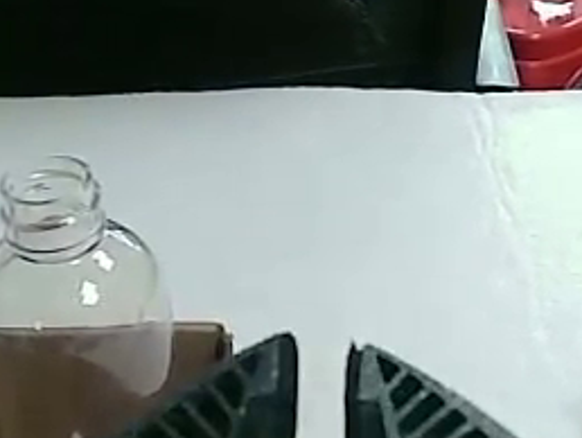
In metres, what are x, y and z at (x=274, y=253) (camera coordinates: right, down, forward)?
(-0.007, 0.015, 0.440)

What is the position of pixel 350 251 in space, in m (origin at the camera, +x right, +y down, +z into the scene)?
(0.026, 0.014, 0.441)

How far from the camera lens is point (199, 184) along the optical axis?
0.490m

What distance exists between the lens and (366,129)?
0.532m

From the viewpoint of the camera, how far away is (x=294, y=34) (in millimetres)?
700

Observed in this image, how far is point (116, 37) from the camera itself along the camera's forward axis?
0.709 metres

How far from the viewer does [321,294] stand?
41.5cm

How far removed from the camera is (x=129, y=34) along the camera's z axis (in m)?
0.707

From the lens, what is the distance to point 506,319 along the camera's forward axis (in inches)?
15.77

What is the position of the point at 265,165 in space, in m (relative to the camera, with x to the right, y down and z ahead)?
(-0.013, -0.026, 0.503)

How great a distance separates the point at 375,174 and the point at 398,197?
0.022 m

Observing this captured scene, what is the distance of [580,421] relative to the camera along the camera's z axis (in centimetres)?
35.4

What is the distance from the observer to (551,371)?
375mm
